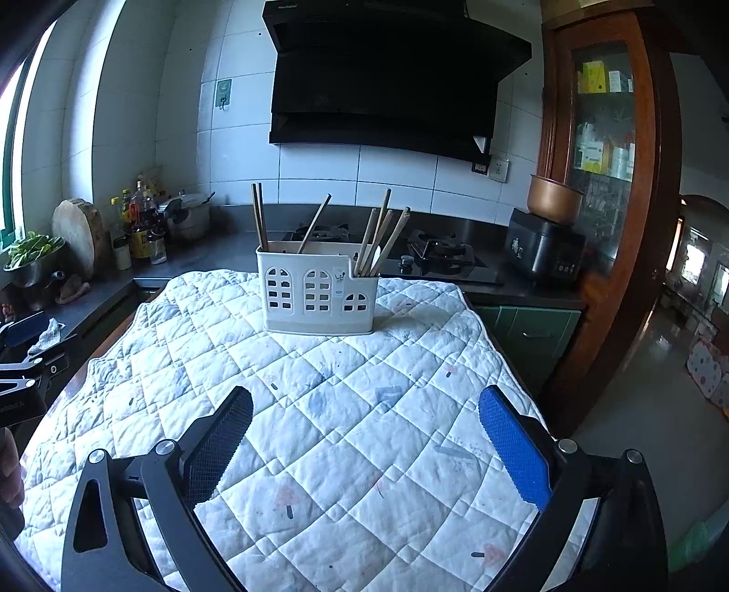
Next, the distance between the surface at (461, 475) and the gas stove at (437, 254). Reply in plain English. Around 78.5 centimetres.
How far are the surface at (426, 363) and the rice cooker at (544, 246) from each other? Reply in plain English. Roughly 68.8 centimetres.
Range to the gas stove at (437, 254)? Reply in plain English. Roughly 93.2 centimetres from the viewpoint.
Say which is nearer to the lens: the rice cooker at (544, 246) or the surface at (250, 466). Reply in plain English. The surface at (250, 466) is closer.
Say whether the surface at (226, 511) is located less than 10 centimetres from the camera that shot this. no
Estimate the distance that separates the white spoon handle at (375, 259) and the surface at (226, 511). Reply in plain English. I'd say 38.5 centimetres.
